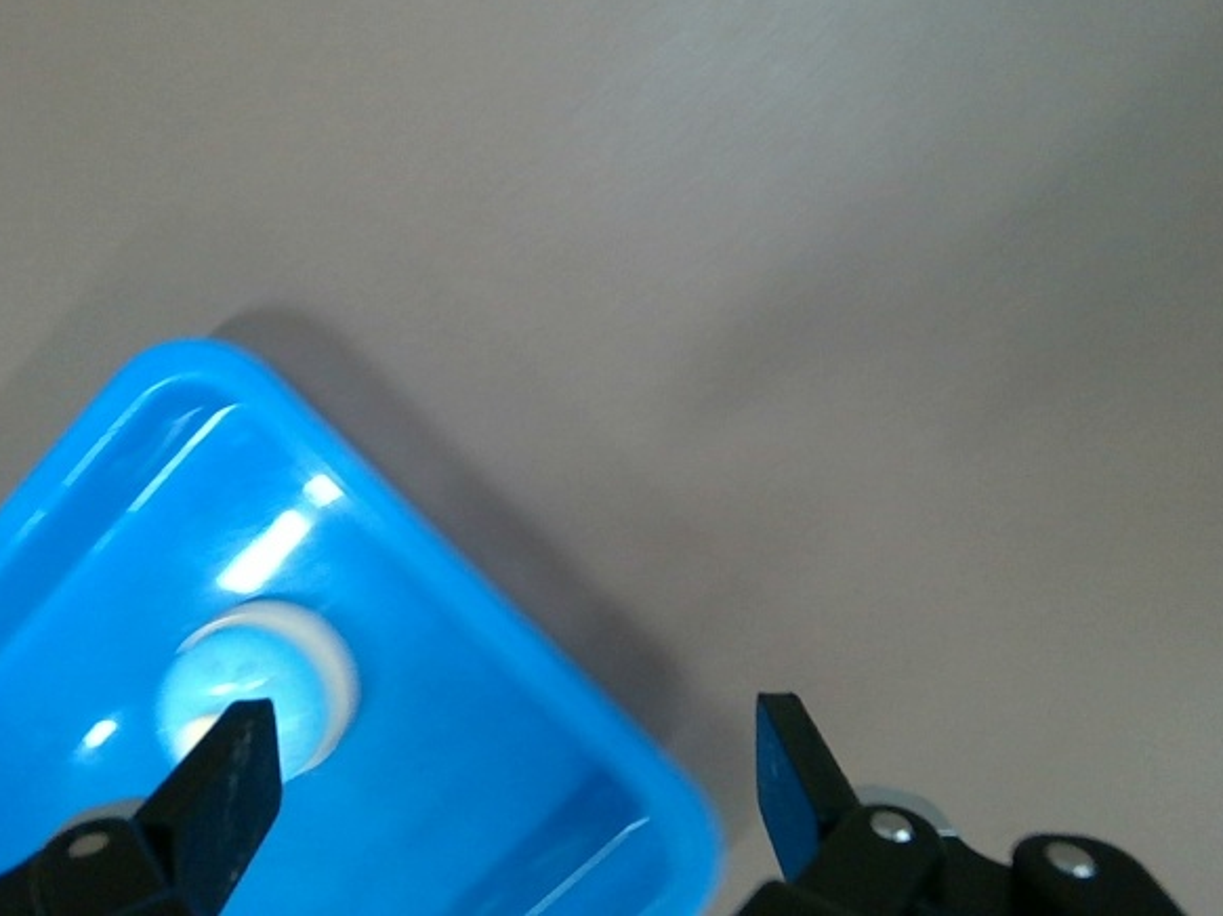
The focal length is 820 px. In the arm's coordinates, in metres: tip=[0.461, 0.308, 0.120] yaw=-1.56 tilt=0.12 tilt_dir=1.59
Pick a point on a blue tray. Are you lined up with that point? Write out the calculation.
Blue tray: at (484, 788)
Spot straight below the gripper: (579, 540)
Offset right in the picture ≈ -0.036 m
Offset up in the picture ≈ -0.096 m
Picture right, in the arm's axes = (cos(yaw), sin(yaw)) = (cos(-1.56), sin(-1.56)) = (0.011, -1.000)
Picture up, in the arm's axes = (-sin(yaw), cos(yaw)) = (1.000, 0.011)
Move = offset right × picture right + offset up × picture up = -0.036 × (0.011, -1.000) + (-0.096) × (1.000, 0.011) = (-0.096, 0.035) m
Target = tip + move = (0.461, 0.308) + (-0.096, 0.035) = (0.365, 0.343) m
Distance to move = √((-0.096)² + 0.035²) = 0.102 m
Lined up (within 0.02 m)? 0.102 ≥ 0.02, so no
